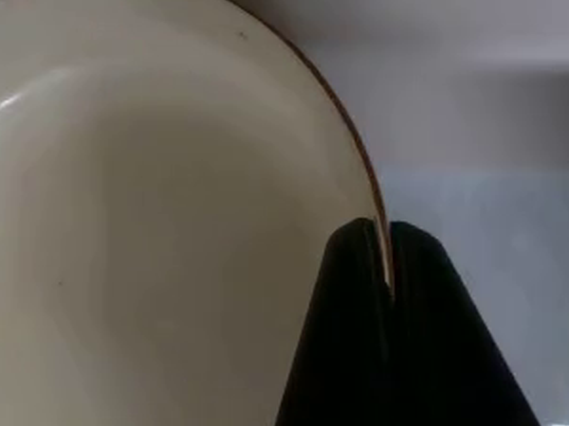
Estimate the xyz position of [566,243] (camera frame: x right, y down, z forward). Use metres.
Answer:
(0.259, 0.027, 0.548)

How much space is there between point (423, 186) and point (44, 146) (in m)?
0.450

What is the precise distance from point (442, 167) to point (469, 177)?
12.6cm

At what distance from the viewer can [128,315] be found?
17.4 centimetres

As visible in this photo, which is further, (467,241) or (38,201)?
(467,241)

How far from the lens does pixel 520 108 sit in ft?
1.445

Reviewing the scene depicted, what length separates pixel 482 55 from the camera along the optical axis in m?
0.180

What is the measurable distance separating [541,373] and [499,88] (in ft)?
0.909

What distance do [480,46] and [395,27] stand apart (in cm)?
2.6

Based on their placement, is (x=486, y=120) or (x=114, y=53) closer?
(x=114, y=53)

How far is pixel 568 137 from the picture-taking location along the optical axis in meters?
0.433

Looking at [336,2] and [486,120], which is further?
[486,120]

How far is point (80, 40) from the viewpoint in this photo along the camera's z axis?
0.166m

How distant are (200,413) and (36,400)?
46 millimetres

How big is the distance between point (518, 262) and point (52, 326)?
475 millimetres

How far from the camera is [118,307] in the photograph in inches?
6.89

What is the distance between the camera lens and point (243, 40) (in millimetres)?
151

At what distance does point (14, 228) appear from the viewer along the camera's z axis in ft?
0.588

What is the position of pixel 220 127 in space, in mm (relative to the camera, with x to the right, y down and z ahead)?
(-16, -22, 164)

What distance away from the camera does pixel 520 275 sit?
558 millimetres

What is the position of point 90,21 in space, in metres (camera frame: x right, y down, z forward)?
(-0.048, -0.047, 0.162)
